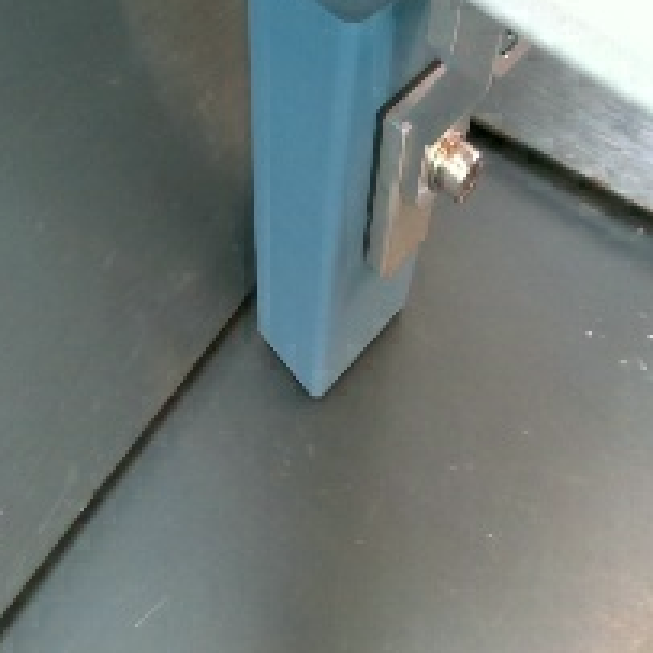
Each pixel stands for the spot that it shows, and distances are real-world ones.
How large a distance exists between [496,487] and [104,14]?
166 mm

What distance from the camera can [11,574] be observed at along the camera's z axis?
13.3 centimetres

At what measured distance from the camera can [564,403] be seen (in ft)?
0.588

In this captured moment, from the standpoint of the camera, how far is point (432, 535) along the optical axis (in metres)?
0.156

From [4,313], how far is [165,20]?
8.7 cm

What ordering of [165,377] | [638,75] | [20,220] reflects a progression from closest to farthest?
[638,75], [20,220], [165,377]

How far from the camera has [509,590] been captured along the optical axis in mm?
150

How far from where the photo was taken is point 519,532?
15.8 cm

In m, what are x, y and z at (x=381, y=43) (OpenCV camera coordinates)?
(0.012, -0.045, 0.104)

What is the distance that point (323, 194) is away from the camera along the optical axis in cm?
12.4

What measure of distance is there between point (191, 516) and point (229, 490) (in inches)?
0.50

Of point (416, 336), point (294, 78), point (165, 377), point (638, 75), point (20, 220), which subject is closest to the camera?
point (638, 75)

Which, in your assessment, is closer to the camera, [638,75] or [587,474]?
[638,75]

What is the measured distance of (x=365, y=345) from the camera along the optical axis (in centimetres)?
17.9

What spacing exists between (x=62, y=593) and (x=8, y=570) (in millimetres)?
16

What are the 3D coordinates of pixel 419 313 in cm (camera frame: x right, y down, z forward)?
(3.6, -0.4, 19.4)

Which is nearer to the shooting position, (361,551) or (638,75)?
(638,75)

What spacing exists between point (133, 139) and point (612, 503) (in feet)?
0.575

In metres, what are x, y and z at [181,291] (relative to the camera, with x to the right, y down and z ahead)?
(-0.048, -0.009, 0.166)

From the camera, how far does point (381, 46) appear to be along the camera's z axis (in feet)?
0.343

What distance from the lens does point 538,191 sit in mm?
229

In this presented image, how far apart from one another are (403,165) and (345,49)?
2.7 cm

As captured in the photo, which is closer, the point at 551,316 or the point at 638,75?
the point at 638,75
